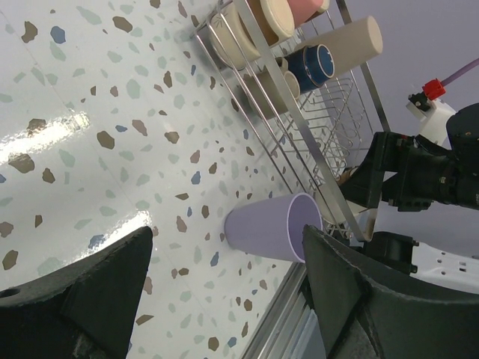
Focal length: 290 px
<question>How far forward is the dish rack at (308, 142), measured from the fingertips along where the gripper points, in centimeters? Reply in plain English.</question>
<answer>Ignoring sideways offset, the dish rack at (308, 142) is ahead of the fingertips along the gripper's axis by 19.5 cm.</answer>
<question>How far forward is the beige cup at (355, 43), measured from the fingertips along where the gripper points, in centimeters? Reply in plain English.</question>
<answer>Ignoring sideways offset, the beige cup at (355, 43) is ahead of the fingertips along the gripper's axis by 38.3 cm.</answer>
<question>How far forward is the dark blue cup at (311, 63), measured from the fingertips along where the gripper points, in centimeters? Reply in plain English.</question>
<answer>Ignoring sideways offset, the dark blue cup at (311, 63) is ahead of the fingertips along the gripper's axis by 32.0 cm.</answer>
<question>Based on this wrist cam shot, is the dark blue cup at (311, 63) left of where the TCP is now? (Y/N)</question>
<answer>N</answer>
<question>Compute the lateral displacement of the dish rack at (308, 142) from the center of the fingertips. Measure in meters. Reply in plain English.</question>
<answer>The side-to-side move that centers the gripper on the dish rack at (308, 142) is 0.089 m to the right.</answer>
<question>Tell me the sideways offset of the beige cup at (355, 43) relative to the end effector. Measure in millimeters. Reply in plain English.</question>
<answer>Relative to the jaws, the side-to-side position of the beige cup at (355, 43) is 184 mm to the right.</answer>
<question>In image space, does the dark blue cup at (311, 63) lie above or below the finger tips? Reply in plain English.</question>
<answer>In the shot, the dark blue cup at (311, 63) is above the finger tips.</answer>
